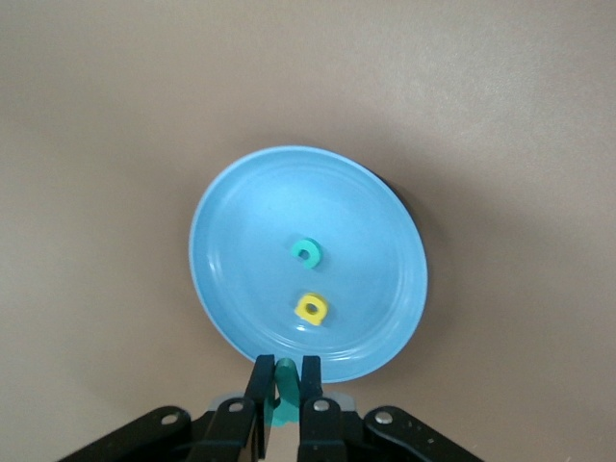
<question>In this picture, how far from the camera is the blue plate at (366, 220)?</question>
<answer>0.287 m.</answer>
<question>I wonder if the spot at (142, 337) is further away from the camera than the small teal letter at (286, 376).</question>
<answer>Yes.</answer>
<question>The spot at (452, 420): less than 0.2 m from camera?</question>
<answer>No.</answer>
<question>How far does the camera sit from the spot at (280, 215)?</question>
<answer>0.307 m.</answer>
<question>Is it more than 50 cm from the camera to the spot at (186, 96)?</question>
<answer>No.</answer>
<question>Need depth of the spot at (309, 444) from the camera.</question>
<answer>0.093 m.</answer>
